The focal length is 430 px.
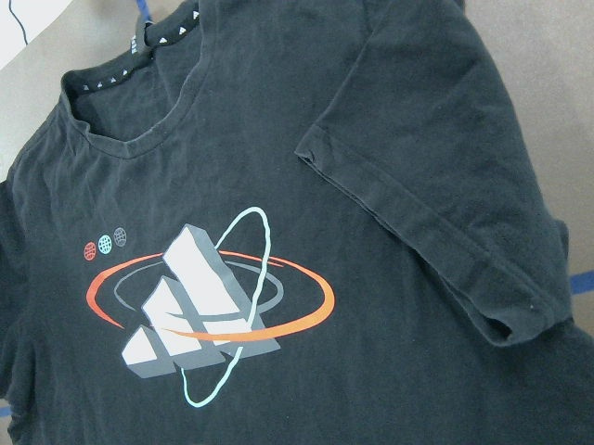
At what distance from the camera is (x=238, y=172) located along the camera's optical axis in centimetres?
33.3

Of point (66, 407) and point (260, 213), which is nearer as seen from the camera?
point (260, 213)

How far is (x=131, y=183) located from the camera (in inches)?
15.38

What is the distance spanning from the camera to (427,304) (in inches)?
10.08

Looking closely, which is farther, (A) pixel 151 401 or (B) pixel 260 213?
(A) pixel 151 401

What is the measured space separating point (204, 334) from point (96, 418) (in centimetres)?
15.3

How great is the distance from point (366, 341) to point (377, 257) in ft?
0.178

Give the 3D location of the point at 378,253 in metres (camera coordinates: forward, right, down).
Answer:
(0.274, 0.051, 0.021)

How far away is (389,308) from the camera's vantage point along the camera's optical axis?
10.53 inches

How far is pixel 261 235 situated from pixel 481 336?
0.530ft

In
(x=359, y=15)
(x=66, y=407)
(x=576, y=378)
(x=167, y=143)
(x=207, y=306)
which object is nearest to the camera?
(x=576, y=378)

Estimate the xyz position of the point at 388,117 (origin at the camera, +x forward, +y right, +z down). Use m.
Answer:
(0.268, 0.056, -0.065)

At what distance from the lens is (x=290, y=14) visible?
0.320 m

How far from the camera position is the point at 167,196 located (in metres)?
0.369

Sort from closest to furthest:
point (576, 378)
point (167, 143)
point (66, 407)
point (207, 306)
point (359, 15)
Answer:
point (576, 378) < point (359, 15) < point (207, 306) < point (167, 143) < point (66, 407)

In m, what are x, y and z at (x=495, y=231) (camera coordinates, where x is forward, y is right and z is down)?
(0.219, 0.100, 0.005)

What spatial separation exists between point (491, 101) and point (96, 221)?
355 millimetres

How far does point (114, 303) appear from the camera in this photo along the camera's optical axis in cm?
39.4

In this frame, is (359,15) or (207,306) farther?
(207,306)

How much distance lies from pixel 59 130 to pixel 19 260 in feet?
0.486

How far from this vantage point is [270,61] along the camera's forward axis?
1.070 feet

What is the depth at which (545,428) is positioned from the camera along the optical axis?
221 mm

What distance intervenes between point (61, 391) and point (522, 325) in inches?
16.26
